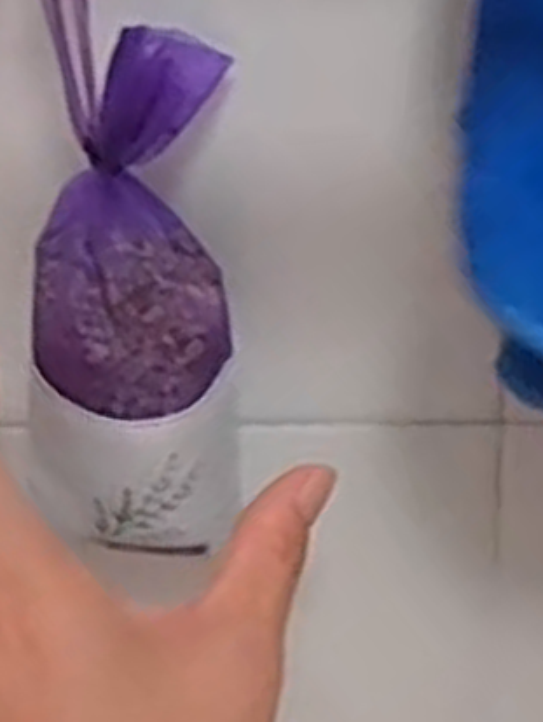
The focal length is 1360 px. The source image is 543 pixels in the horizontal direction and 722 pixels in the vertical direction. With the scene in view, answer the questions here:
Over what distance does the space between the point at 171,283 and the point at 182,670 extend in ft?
0.29

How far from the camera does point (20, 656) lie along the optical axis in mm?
286

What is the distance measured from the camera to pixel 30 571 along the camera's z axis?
0.954ft

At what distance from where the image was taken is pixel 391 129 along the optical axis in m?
0.33

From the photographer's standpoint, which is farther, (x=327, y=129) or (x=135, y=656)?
(x=327, y=129)

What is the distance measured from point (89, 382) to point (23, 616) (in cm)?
6.3

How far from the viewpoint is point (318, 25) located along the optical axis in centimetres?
31.7

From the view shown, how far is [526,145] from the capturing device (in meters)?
0.27

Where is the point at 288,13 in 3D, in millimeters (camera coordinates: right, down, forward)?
(4, -80, 316)

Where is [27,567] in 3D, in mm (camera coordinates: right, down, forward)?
(-53, 45, 291)

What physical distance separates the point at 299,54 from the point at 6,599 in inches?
5.57

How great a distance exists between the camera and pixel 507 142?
272mm

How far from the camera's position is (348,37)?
318 millimetres

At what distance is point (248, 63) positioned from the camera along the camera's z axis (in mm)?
322

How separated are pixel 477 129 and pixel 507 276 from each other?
0.03 m

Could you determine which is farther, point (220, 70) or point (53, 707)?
point (220, 70)

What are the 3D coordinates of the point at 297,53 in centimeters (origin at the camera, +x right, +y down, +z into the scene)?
(0.6, -7.2, 32.1)

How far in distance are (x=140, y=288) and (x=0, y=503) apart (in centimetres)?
5.8

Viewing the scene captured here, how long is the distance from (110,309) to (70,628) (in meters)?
0.07

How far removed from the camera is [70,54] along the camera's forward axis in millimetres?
298

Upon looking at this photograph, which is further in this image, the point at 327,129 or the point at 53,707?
the point at 327,129
